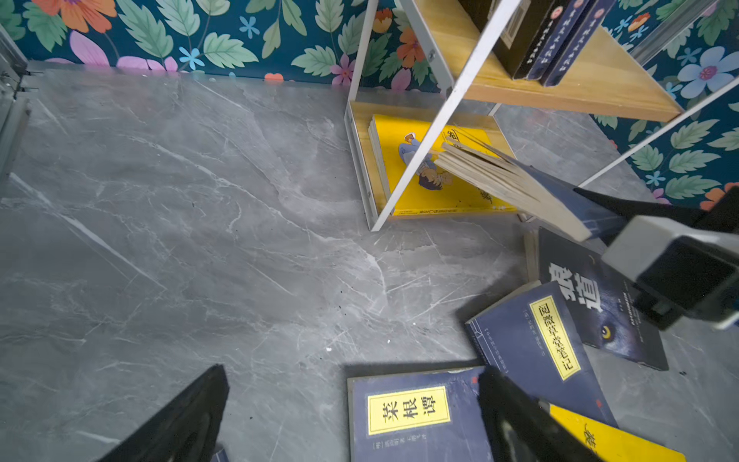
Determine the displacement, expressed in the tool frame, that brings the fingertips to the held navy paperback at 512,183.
12.1 centimetres right; 2.9 centimetres up; 13.3 centimetres forward
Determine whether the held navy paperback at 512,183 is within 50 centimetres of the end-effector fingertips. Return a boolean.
True
